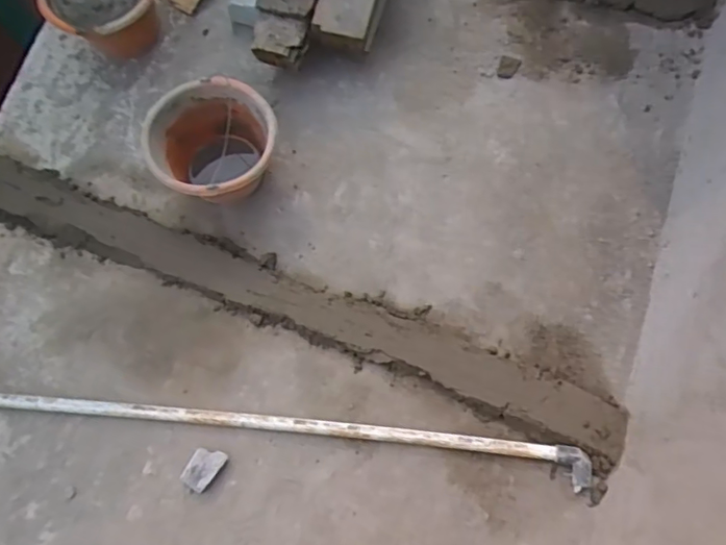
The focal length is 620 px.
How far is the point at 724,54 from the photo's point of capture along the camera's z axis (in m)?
1.296

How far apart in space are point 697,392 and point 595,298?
1.171ft

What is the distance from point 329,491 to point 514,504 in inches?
14.00

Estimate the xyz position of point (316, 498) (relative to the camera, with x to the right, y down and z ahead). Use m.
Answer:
(-0.091, 0.438, 1.196)

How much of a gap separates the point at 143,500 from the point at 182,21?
109.1 cm

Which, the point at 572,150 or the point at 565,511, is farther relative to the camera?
the point at 572,150

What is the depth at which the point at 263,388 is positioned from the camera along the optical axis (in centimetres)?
127.0

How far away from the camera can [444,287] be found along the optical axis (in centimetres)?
132.1

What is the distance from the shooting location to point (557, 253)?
52.09 inches

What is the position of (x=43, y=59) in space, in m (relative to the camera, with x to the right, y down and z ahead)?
(-0.749, -0.498, 1.443)

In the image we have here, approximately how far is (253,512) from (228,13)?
1.135 metres

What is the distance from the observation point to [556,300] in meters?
1.294

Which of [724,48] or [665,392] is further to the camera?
[724,48]

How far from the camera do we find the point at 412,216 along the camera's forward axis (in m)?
1.368

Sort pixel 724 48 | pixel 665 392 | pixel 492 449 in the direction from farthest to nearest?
pixel 724 48, pixel 492 449, pixel 665 392

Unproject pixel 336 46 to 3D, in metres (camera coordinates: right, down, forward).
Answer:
(-0.060, -0.525, 1.430)

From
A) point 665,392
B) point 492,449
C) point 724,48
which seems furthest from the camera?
point 724,48

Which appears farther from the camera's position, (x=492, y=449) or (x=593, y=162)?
(x=593, y=162)

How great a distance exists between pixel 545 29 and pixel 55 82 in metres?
1.165

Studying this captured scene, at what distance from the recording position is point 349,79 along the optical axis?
4.706ft

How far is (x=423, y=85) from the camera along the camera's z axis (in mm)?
1448

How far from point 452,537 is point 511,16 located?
46.08 inches

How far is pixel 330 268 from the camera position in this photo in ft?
4.332
